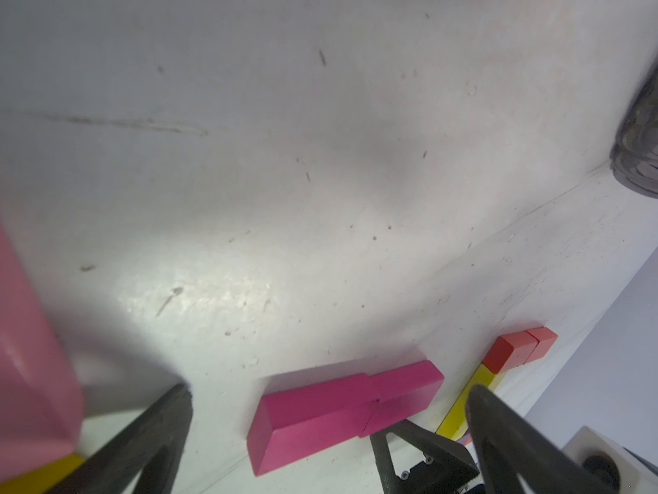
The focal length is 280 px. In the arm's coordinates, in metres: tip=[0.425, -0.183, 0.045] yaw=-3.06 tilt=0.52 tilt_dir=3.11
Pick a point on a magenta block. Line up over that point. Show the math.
Magenta block: at (306, 419)
Where the gripper would land: (302, 346)
Gap right in the picture ≈ -0.005 m
Gap up in the picture ≈ -0.028 m
Picture right, in the arm's axes = (cos(yaw), sin(yaw)) = (cos(-3.06), sin(-3.06)) = (-0.997, -0.082)
Picture up, in the arm's axes = (-sin(yaw), cos(yaw)) = (0.082, -0.997)
Move = gap right × picture right + gap up × picture up = -0.005 × (-0.997, -0.082) + (-0.028) × (0.082, -0.997) = (0.003, 0.028) m
New position = tip + move = (0.425, -0.183) + (0.003, 0.028) = (0.428, -0.155) m
Distance to move = √(0.003² + 0.028²) = 0.028 m
Lined up already (within 0.02 m)? 0.028 ≥ 0.02, so no
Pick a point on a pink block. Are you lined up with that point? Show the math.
Pink block: at (408, 386)
Where the gripper would land: (302, 346)
Gap right in the picture ≈ 0.059 m
Gap up in the picture ≈ -0.055 m
Picture right, in the arm's axes = (cos(yaw), sin(yaw)) = (cos(-3.06), sin(-3.06)) = (-0.997, -0.082)
Picture up, in the arm's axes = (-sin(yaw), cos(yaw)) = (0.082, -0.997)
Move = gap right × picture right + gap up × picture up = 0.059 × (-0.997, -0.082) + (-0.055) × (0.082, -0.997) = (-0.063, 0.050) m
New position = tip + move = (0.425, -0.183) + (-0.063, 0.050) = (0.362, -0.133) m
Distance to move = √((-0.063)² + 0.050²) = 0.080 m
Lined up (within 0.02 m)? 0.080 ≥ 0.02, so no
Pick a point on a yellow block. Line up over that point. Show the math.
Yellow block: at (452, 429)
Where the gripper would land: (302, 346)
Gap right in the picture ≈ 0.147 m
Gap up in the picture ≈ -0.193 m
Picture right, in the arm's axes = (cos(yaw), sin(yaw)) = (cos(-3.06), sin(-3.06)) = (-0.997, -0.082)
Picture up, in the arm's axes = (-sin(yaw), cos(yaw)) = (0.082, -0.997)
Move = gap right × picture right + gap up × picture up = 0.147 × (-0.997, -0.082) + (-0.193) × (0.082, -0.997) = (-0.162, 0.180) m
New position = tip + move = (0.425, -0.183) + (-0.162, 0.180) = (0.263, -0.003) m
Distance to move = √((-0.162)² + 0.180²) = 0.242 m
Lined up already (within 0.02 m)? 0.242 ≥ 0.02, so no
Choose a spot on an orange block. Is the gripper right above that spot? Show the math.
Orange block: at (512, 348)
Where the gripper would land: (302, 346)
Gap right in the picture ≈ 0.186 m
Gap up in the picture ≈ -0.103 m
Picture right, in the arm's axes = (cos(yaw), sin(yaw)) = (cos(-3.06), sin(-3.06)) = (-0.997, -0.082)
Picture up, in the arm's axes = (-sin(yaw), cos(yaw)) = (0.082, -0.997)
Move = gap right × picture right + gap up × picture up = 0.186 × (-0.997, -0.082) + (-0.103) × (0.082, -0.997) = (-0.194, 0.087) m
New position = tip + move = (0.425, -0.183) + (-0.194, 0.087) = (0.231, -0.096) m
Distance to move = √((-0.194)² + 0.087²) = 0.213 m
Lined up (within 0.02 m)? 0.213 ≥ 0.02, so no
